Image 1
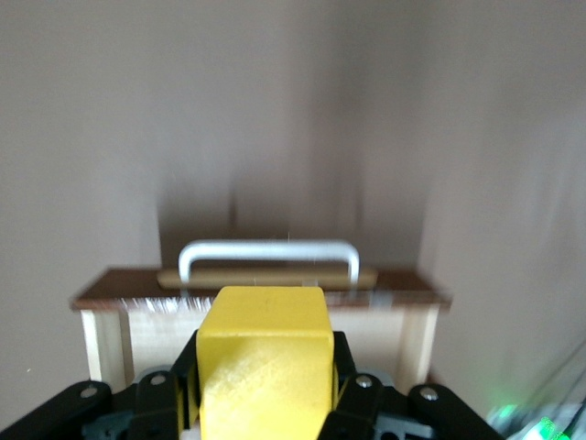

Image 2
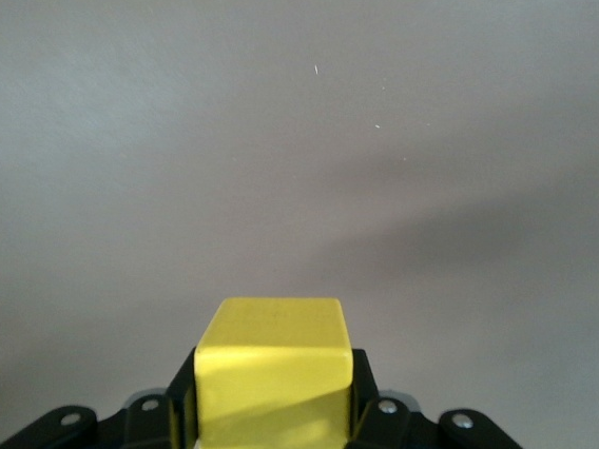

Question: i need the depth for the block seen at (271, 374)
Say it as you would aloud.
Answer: Thirteen centimetres

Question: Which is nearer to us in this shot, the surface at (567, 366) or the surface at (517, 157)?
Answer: The surface at (517, 157)

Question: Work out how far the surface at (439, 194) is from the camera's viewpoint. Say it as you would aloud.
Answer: Thirty-five centimetres

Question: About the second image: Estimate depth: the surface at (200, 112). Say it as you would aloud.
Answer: Thirty-three centimetres

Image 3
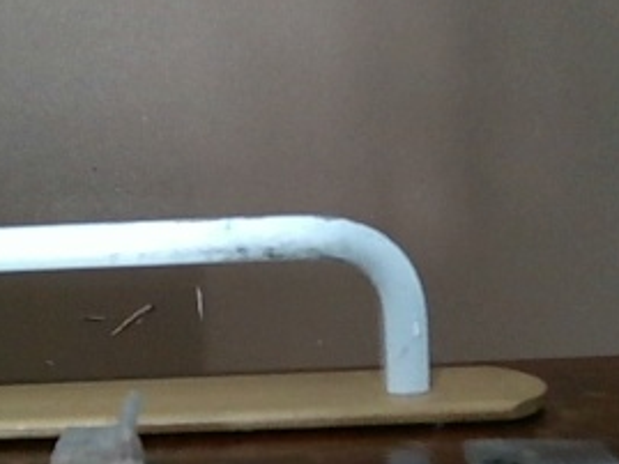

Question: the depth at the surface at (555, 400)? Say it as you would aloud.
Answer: Fifteen centimetres

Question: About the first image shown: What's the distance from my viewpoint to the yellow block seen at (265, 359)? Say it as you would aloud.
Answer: Thirteen centimetres

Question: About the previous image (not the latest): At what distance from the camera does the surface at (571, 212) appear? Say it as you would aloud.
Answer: Thirty-six centimetres

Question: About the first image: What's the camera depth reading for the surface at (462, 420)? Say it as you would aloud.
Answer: Ten centimetres

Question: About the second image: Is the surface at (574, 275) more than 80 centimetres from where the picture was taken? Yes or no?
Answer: No

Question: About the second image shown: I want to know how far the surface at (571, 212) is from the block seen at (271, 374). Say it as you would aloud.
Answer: Thirty-five centimetres

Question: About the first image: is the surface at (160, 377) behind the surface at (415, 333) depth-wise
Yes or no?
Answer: No

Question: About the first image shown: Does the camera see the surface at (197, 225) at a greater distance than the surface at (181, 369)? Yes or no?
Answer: Yes

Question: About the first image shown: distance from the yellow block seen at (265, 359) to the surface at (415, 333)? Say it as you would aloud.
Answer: Twenty-eight centimetres

